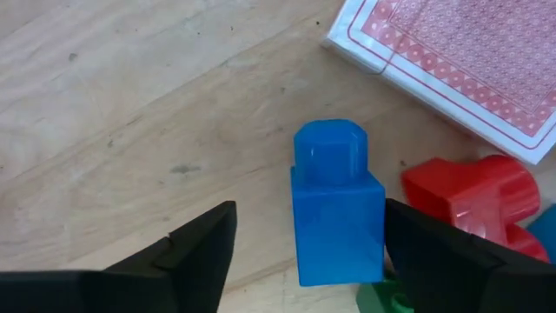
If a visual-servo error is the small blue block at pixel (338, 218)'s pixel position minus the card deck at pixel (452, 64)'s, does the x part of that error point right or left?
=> left
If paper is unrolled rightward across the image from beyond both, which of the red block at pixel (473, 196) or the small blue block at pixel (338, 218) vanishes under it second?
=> the red block
